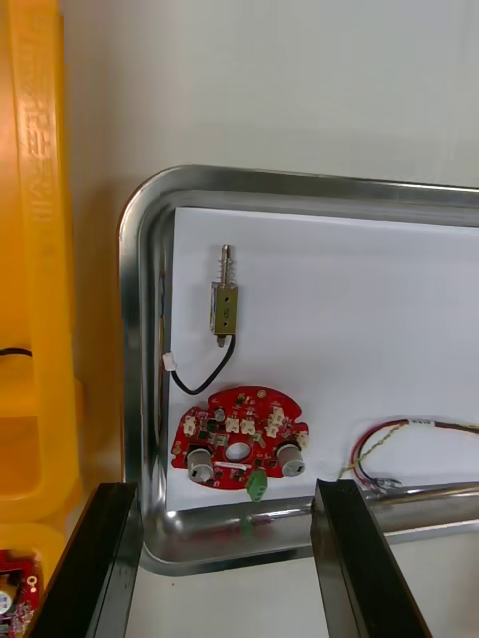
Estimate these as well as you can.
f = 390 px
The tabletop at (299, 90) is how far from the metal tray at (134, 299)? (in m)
0.154

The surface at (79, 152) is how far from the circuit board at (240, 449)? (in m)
0.211

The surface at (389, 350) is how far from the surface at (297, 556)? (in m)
0.160

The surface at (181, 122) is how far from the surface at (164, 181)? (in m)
0.045

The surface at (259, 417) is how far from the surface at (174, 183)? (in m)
0.154

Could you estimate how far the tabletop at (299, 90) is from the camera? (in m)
0.226

